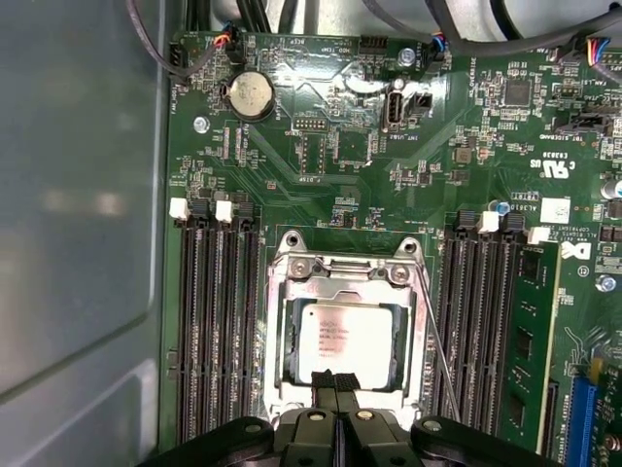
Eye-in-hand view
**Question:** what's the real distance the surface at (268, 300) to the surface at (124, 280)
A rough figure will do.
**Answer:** around 64 mm

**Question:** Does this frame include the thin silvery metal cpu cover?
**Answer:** yes

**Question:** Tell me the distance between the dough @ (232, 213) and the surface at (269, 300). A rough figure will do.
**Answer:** not in the image

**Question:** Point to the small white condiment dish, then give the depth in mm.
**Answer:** not visible

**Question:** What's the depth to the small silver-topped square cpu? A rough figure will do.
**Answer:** around 178 mm

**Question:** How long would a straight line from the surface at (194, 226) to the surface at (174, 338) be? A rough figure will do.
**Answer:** around 57 mm

